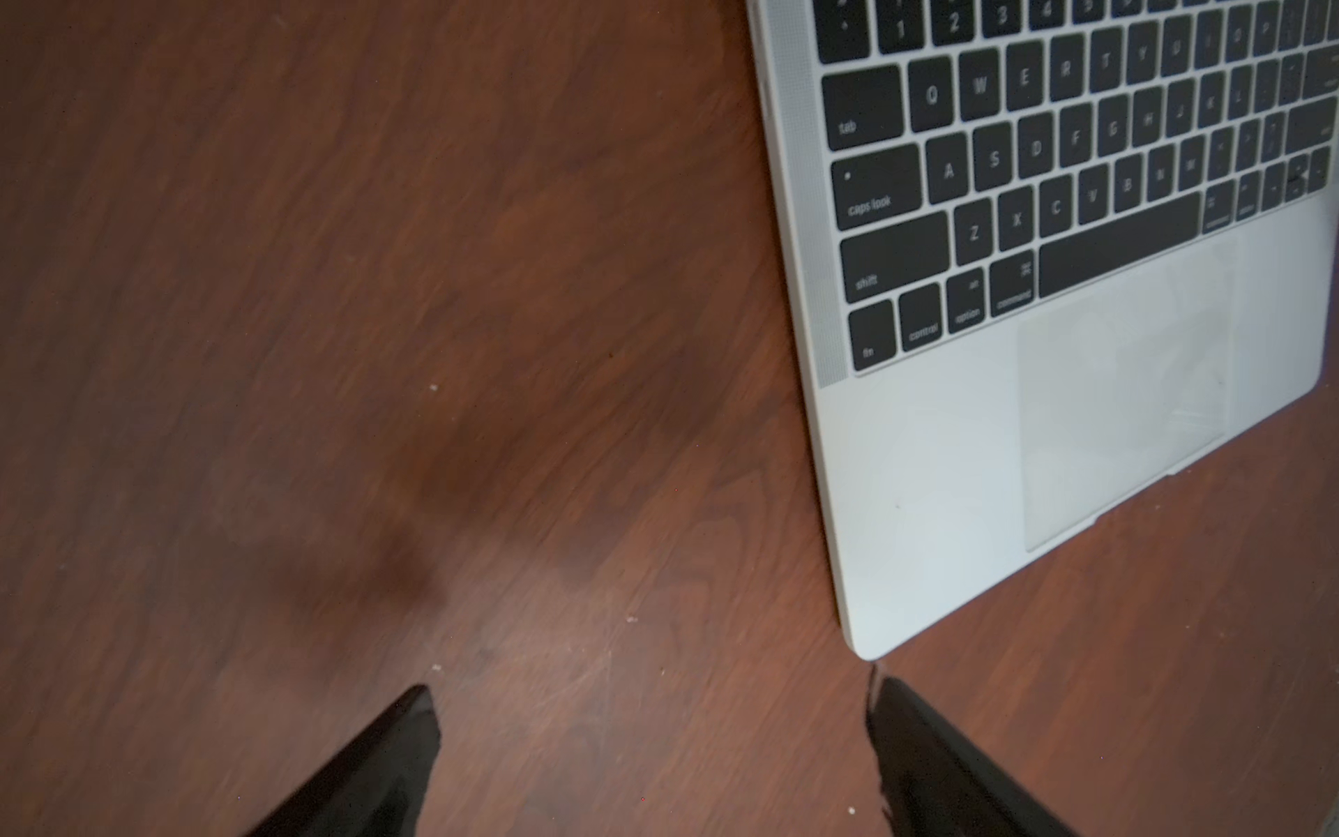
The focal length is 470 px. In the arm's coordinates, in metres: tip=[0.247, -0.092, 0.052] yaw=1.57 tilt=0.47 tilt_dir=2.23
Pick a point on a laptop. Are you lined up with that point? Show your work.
Laptop: at (1057, 199)
Going straight down, the gripper lands at: (604, 595)
Error right in the image: about 0.155 m
Error up in the image: about 0.110 m
Image right, in the arm's axes = (cos(yaw), sin(yaw)) = (cos(1.57), sin(1.57)) = (0.001, 1.000)
Image up, in the arm's axes = (-sin(yaw), cos(yaw)) = (-1.000, 0.001)
Move = error right * image right + error up * image up = 0.155 * (0.001, 1.000) + 0.110 * (-1.000, 0.001) = (-0.110, 0.155) m
Goal = tip + move = (0.247, -0.092) + (-0.110, 0.155) = (0.137, 0.063) m
Distance to move = sqrt((-0.110)^2 + 0.155^2) = 0.190 m
Lined up (within 0.02 m)? 0.190 >= 0.02, so no
